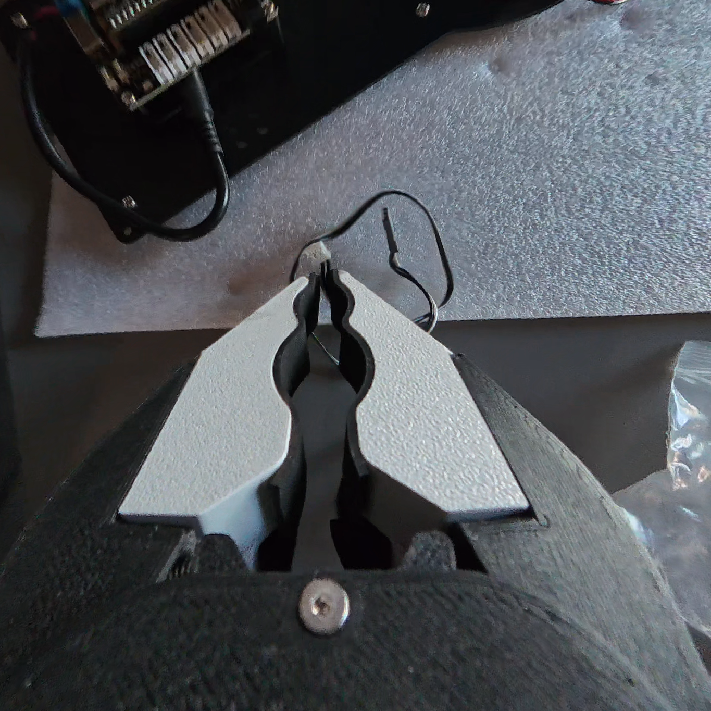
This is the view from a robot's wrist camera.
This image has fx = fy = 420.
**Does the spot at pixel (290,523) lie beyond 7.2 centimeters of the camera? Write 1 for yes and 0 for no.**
1

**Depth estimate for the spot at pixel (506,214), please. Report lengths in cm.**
~16 centimeters

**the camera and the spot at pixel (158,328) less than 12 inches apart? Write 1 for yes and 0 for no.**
1

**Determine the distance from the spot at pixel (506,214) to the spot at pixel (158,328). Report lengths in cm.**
~14 centimeters

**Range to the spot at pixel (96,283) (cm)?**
~16 centimeters

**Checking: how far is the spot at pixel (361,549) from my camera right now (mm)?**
~161 millimeters

